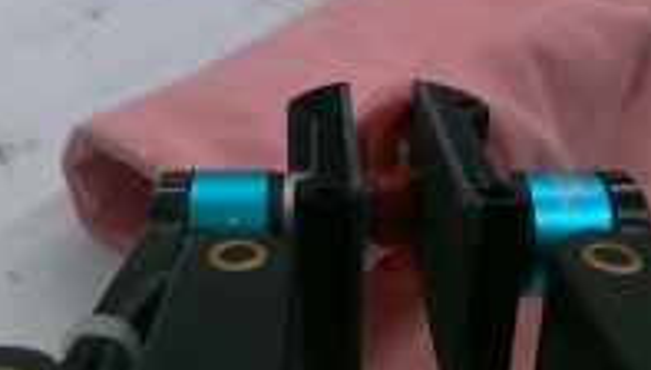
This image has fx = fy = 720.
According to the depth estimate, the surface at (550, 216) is 8.5 cm from the camera.
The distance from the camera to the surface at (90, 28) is 25.0 cm.
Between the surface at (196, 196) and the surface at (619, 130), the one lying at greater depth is the surface at (619, 130).
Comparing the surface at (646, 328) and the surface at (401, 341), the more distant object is the surface at (401, 341).
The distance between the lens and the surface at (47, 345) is 16.4 cm.
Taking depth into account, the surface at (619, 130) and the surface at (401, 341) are 13.9 cm apart.
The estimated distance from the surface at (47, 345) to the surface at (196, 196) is 9.7 cm.
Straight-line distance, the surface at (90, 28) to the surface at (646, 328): 22.8 cm.
